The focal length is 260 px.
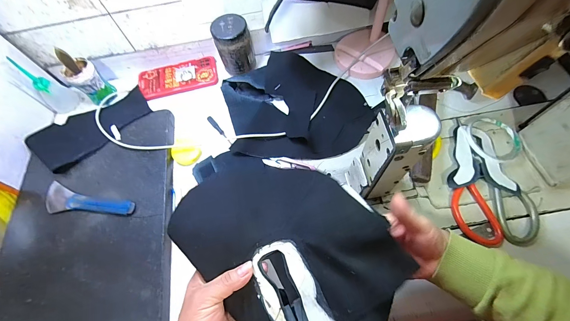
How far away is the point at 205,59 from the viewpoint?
21.57 inches

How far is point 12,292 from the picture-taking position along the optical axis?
1.200 feet

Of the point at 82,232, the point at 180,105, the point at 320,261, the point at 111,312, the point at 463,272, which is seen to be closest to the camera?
the point at 320,261

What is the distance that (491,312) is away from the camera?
262 mm

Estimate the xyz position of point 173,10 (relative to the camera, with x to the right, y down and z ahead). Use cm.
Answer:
(-20.6, -27.7, 47.7)

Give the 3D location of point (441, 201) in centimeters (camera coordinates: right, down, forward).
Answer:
(24.3, 6.4, 40.2)

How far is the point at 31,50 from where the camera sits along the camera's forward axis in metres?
0.497

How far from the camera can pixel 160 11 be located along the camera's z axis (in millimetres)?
473

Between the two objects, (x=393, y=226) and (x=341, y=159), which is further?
(x=341, y=159)

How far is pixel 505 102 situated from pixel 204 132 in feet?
1.816

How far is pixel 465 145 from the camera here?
1.376ft

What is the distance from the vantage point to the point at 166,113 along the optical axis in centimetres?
47.7

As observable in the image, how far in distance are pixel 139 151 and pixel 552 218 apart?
2.123 feet

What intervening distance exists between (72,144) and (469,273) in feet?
2.020

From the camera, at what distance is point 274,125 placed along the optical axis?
1.533 ft

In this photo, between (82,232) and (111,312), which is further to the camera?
(82,232)

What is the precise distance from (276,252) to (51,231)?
382mm

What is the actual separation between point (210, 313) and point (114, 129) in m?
0.383

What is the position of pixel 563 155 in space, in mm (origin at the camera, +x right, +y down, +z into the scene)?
(397, -7, 368)

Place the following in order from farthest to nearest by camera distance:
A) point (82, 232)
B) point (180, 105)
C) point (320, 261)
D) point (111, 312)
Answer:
point (180, 105) > point (82, 232) > point (111, 312) > point (320, 261)

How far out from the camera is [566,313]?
23.3cm

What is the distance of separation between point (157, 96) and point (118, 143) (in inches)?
4.85

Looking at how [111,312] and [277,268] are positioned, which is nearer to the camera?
[277,268]
